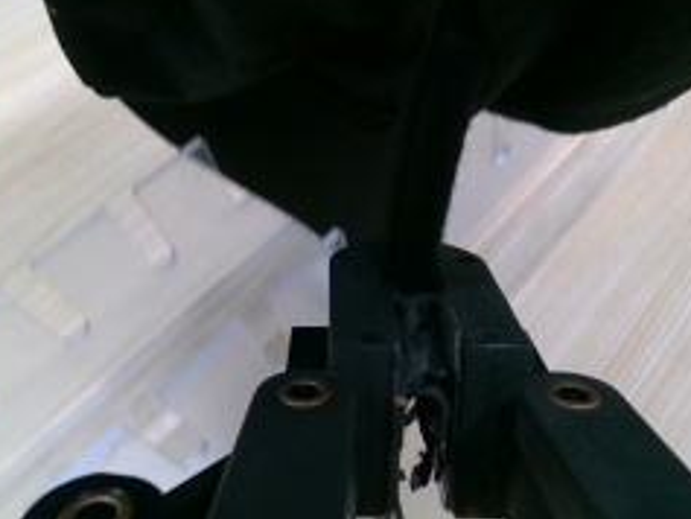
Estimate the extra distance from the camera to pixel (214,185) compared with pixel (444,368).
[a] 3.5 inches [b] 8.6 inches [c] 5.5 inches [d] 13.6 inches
c
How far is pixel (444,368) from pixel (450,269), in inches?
0.9 inches.
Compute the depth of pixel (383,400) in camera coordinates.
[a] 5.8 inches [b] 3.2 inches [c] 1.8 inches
b
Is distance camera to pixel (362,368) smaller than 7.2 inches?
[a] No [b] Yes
b
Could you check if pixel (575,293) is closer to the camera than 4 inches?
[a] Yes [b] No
b
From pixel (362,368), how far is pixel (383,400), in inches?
0.2 inches.
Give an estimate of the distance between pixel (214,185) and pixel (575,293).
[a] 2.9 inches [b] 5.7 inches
b
